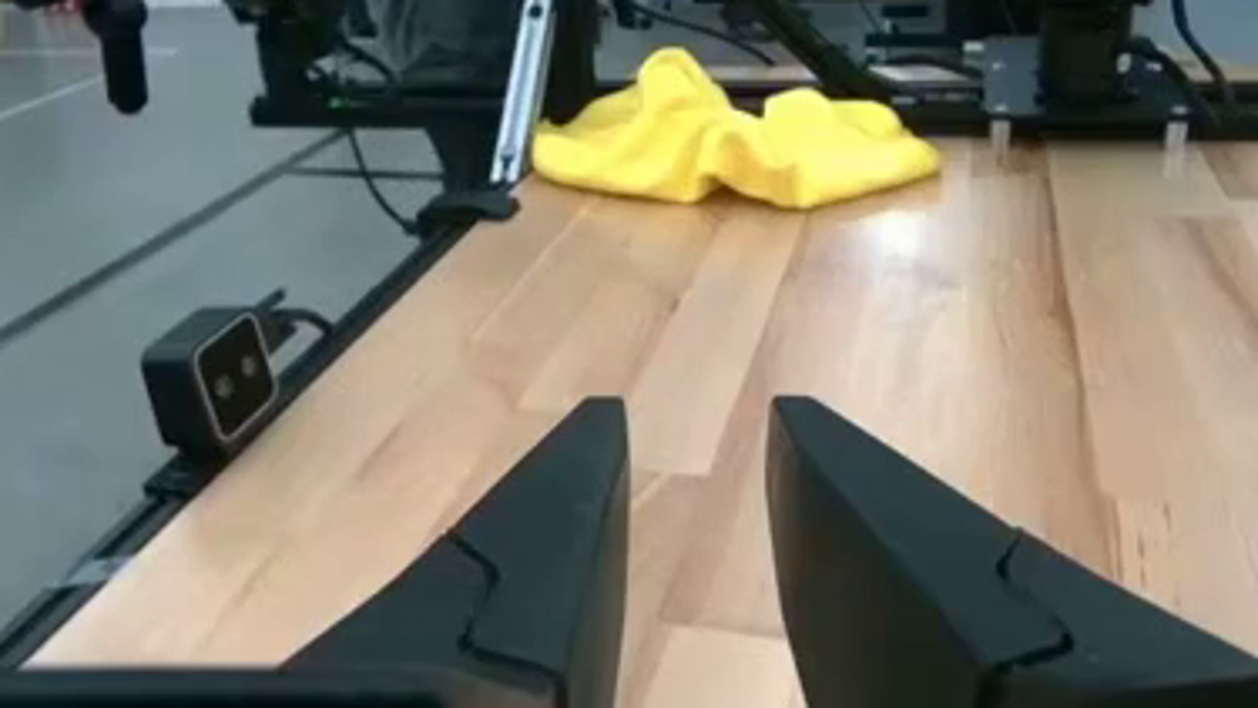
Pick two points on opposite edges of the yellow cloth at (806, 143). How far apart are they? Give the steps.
Physical size ≈ 25.3 cm
Edge pixels: (586, 112), (938, 163)
Size in the image = √((938 - 586)² + (163 - 112)²) = 356 px
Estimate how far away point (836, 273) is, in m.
0.57
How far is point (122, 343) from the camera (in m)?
2.48
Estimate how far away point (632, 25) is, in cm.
85.9
